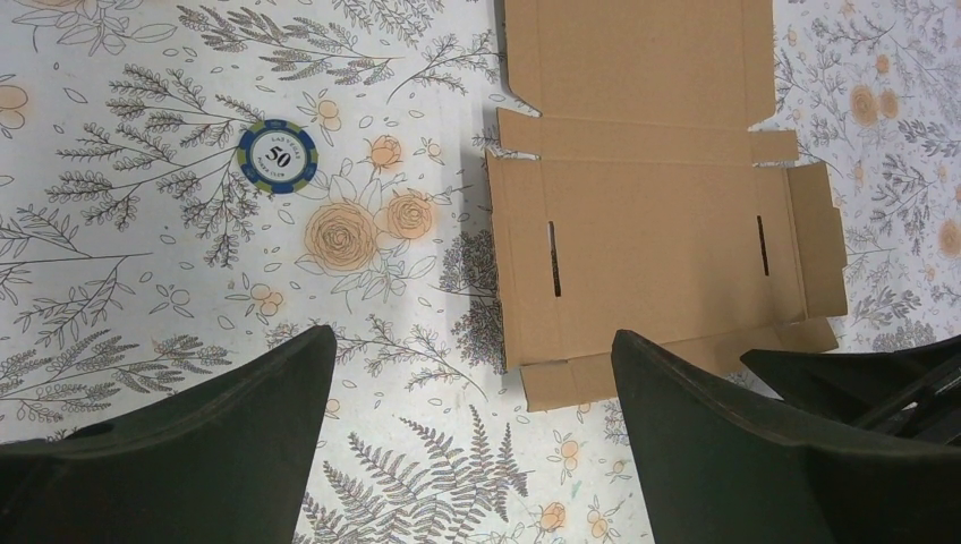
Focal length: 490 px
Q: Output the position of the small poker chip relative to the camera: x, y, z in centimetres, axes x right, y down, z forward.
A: (-11.0, -6.7, 25.7)
